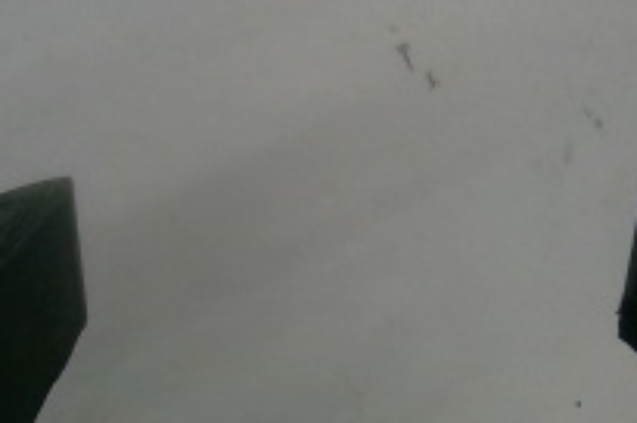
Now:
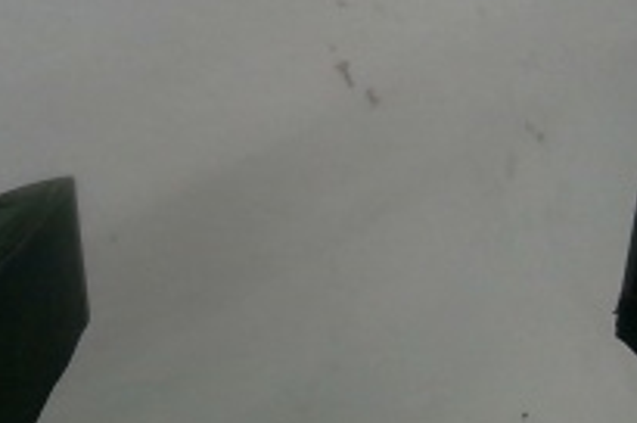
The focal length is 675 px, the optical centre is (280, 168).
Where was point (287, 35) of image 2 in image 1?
[348, 15]
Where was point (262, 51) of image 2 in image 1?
[323, 31]
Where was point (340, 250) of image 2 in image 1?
[398, 234]
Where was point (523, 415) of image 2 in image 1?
[577, 404]
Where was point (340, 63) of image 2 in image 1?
[400, 45]
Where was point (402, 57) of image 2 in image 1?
[462, 40]
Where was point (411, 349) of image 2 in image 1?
[467, 336]
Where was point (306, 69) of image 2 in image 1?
[366, 51]
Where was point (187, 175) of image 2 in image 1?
[247, 156]
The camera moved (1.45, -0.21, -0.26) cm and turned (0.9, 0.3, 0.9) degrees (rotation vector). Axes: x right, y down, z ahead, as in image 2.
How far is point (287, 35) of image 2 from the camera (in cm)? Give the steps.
Same point in image 1: (348, 15)
Lens distortion: small
With the camera's turn undone = (348, 15) rotated by (-0.9, -0.3, -0.9) degrees = (342, 25)
Shift in x = 342 − 287 = 55 px
Pixels from centre = 342 − 280 = 62 px
Depth = (focal length × move right − pixels from centre × move ahead) / shift = (675 × 1.45 − 62 × (-0.26)) / 55 = (978.75 − (-16.12)) / 55 = 994.87 / 55 = 18.1 cm
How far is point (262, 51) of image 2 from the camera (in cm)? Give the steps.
Same point in image 1: (323, 31)
Lens distortion: small
With the camera's turn undone = (323, 31) rotated by (-0.9, -0.3, -0.9) degrees = (317, 41)
Shift in x = 317 − 262 = 55 px
Pixels from centre = 317 − 280 = 37 px
Depth = (focal length × move right − pixels from centre × move ahead) / shift = (675 × 1.45 − 37 × (-0.26)) / 55 = (978.75 − (-9.62)) / 55 = 988.37 / 55 = 18.0 cm
